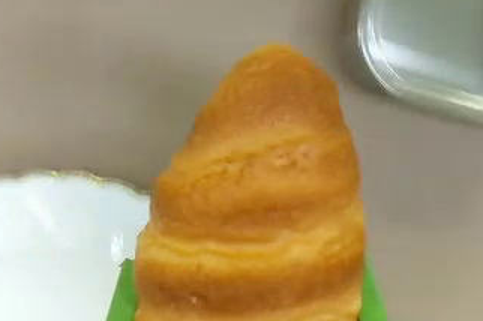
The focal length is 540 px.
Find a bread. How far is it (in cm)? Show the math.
Position in the image: (254, 237)
Opposite edges: (137, 258), (363, 258)
Span in pixels = 363 − 137 = 226 px
Actual span ≈ 4.8 cm
Depth = focal length × actual span / span in pixels = 540 × 4.8 / 226 = 11.5 cm
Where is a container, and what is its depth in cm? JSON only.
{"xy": [474, 9], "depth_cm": 27.6}
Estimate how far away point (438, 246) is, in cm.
28.6
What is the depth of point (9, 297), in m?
0.254
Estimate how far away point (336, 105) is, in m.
0.115
